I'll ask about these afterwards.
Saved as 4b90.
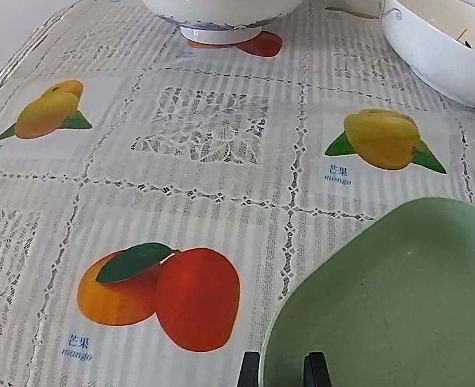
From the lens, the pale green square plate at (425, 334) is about 13.0 cm away.
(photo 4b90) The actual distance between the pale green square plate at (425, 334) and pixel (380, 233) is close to 4.9 cm.
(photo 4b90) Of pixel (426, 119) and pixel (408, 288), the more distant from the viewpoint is pixel (426, 119).
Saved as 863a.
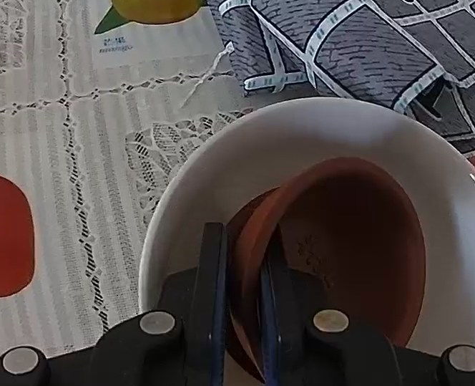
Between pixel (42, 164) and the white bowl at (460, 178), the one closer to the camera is the white bowl at (460, 178).
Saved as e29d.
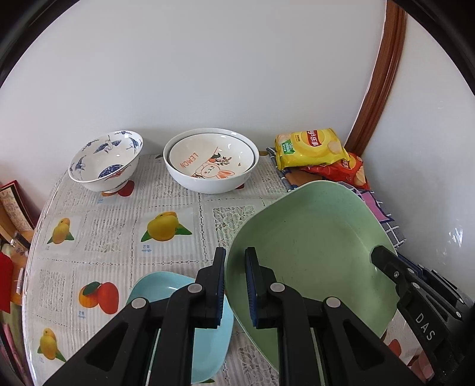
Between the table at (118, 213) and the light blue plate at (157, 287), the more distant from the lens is the table.
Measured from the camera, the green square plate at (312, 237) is 14.5 cm away.
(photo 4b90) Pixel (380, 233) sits 13.6 cm from the camera.
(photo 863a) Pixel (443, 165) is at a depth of 14.2 cm.
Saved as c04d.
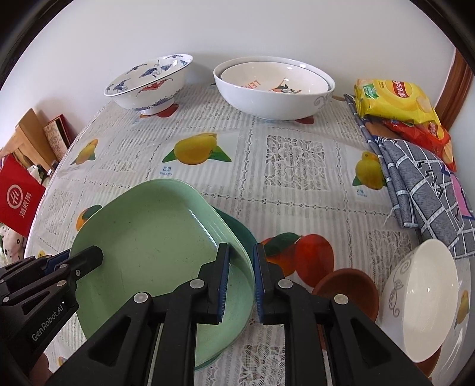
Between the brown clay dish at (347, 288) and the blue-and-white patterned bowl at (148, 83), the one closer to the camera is the brown clay dish.
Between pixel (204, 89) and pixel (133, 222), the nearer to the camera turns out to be pixel (133, 222).
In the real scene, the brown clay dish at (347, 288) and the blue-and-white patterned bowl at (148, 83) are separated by 34.8 cm, point to point.
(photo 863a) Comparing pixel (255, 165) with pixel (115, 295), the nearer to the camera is pixel (255, 165).
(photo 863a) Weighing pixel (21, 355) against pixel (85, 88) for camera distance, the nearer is pixel (21, 355).
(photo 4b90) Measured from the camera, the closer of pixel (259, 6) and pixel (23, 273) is pixel (23, 273).
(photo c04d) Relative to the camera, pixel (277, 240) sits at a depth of 17.2 cm.
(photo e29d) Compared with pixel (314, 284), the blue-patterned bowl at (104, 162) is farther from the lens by 22.3 cm.
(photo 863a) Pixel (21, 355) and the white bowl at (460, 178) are 14.0 cm apart.
